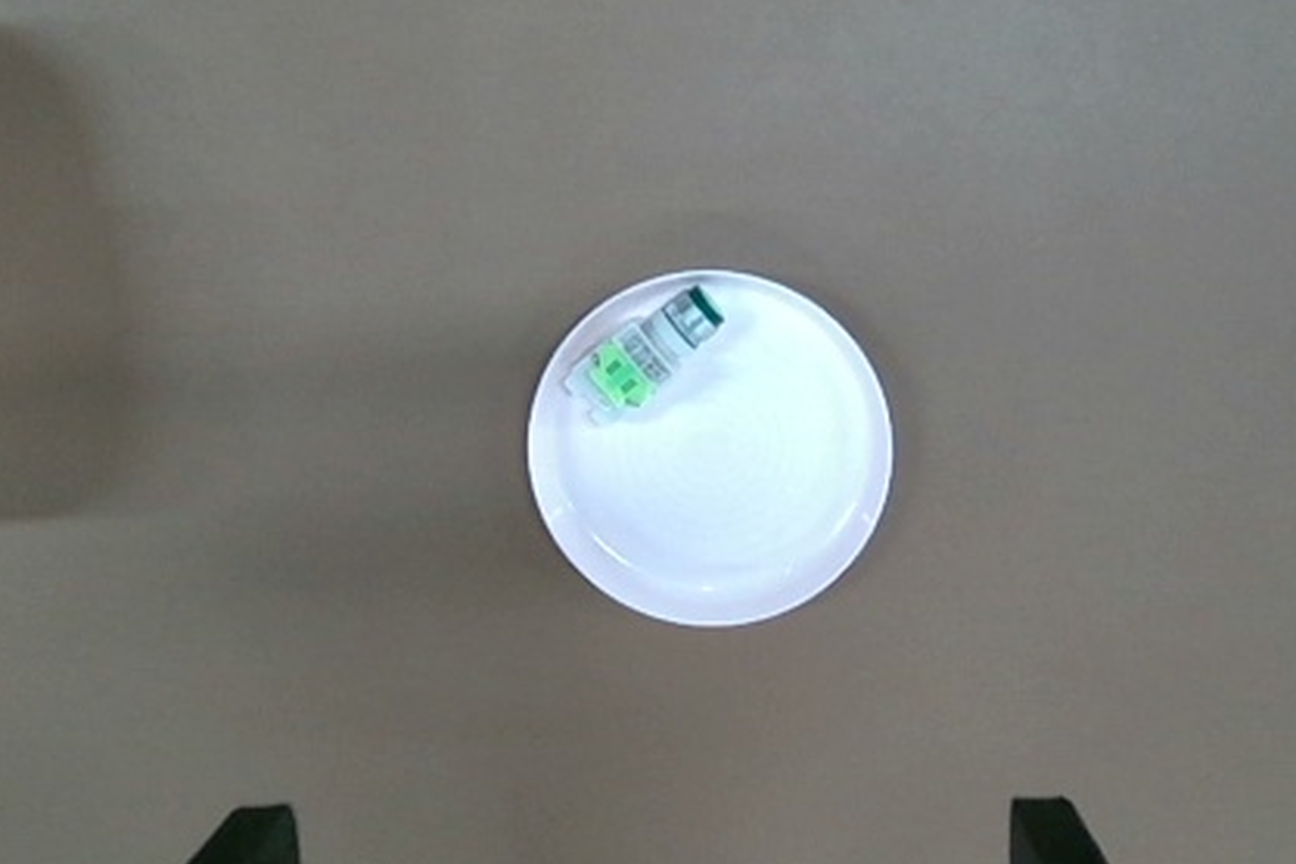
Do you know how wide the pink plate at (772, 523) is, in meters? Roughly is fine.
I'd put it at 0.19 meters.
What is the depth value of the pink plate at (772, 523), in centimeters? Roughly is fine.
About 63 centimeters from the camera.
